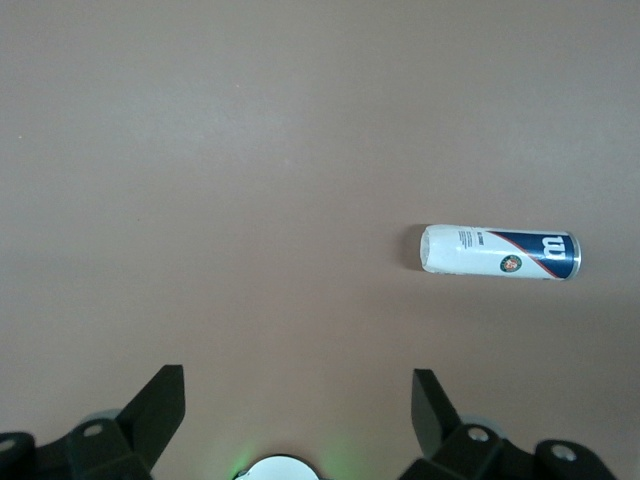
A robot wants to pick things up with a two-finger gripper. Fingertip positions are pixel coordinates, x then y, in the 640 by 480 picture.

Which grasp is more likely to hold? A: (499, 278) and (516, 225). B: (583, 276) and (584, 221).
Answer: A

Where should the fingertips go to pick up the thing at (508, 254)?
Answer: [[492, 279], [499, 221]]

